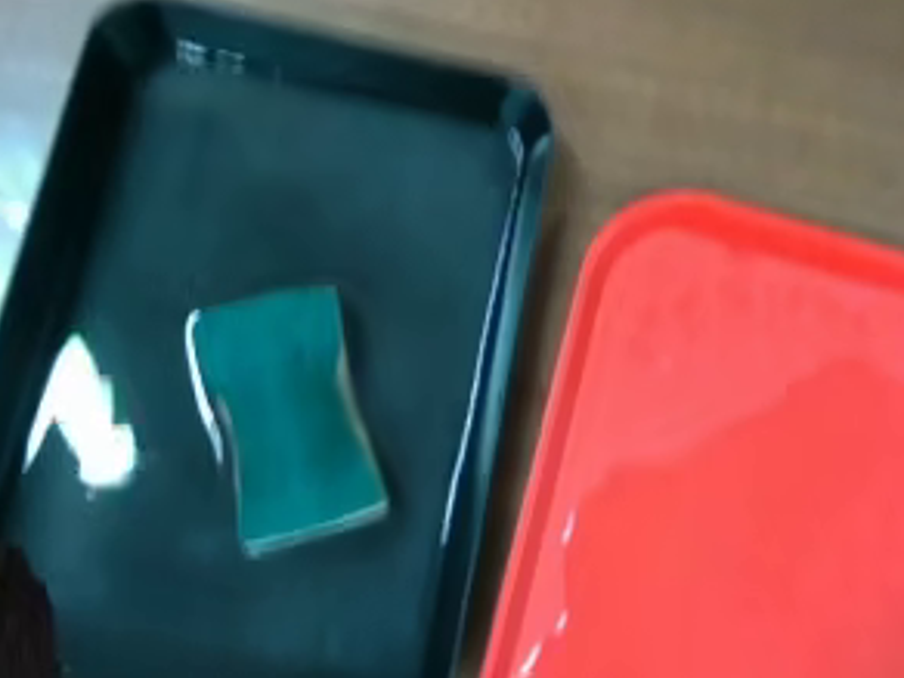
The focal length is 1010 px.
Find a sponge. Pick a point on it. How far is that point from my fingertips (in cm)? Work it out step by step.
Where the fingertips would meet: pixel (535, 596), depth ~ 9.5 cm
Sponge: pixel (289, 419), depth ~ 37.0 cm
Ahead = object depth - fingertip depth = 37.0 - 9.5 = 27.5 cm
Right of the fingertips ~ -9.3 cm
Down from the fingertips ~ 3.2 cm
Total distance = sqrt(ahead**2 + right**2 + down**2) = sqrt(27.5**2 + (-9.3)**2 + 3.2**2) = 29.2 cm
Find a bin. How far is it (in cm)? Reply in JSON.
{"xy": [143, 208], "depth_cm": 41.0}
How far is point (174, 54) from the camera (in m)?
0.422
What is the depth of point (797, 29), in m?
0.478
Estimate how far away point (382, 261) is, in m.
0.420
